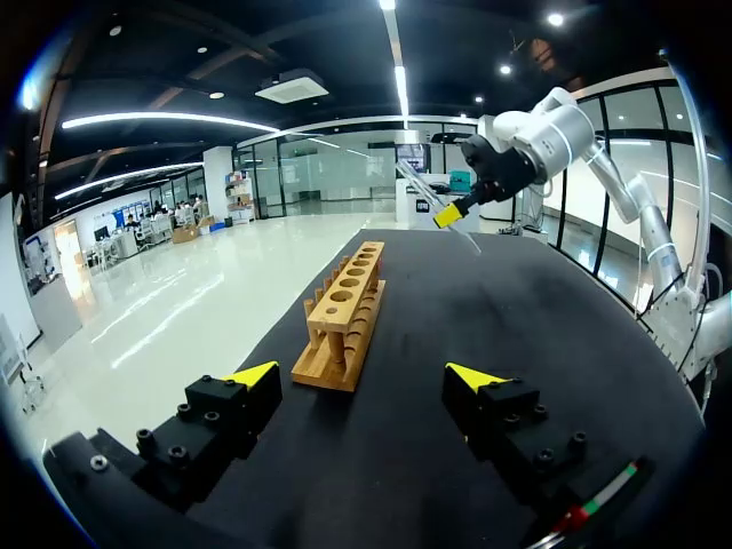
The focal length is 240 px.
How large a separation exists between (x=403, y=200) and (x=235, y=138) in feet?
15.256

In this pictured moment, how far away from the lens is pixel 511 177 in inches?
11.61

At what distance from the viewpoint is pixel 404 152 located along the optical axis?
4.815m

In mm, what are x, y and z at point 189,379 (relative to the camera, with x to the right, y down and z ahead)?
(-1247, 684, 1191)

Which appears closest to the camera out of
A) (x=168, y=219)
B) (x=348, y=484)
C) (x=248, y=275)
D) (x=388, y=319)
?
(x=348, y=484)

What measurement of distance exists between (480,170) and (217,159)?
700.2 cm

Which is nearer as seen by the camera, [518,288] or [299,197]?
[518,288]

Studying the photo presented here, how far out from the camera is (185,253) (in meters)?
4.061

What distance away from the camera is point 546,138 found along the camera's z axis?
26.3 cm

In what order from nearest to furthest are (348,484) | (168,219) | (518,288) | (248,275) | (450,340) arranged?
(348,484), (450,340), (518,288), (248,275), (168,219)

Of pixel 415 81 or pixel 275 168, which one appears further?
pixel 275 168

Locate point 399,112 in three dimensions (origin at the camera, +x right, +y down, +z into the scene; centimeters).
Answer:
(62.0, -368.6, 438.4)

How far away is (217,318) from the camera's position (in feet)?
6.343

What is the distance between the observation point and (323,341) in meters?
0.276

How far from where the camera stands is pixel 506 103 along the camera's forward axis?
313.1 centimetres

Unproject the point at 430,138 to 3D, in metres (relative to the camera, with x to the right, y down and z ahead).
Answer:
(1.411, -3.361, 4.951)

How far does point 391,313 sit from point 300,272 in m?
2.679

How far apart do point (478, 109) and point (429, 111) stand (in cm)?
109.2

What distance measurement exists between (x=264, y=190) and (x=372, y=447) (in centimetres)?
677.4

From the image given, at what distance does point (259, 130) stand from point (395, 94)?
11.156 feet

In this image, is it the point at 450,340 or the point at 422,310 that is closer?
the point at 450,340

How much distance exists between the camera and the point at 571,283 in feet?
1.383

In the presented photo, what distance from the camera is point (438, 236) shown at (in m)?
0.851
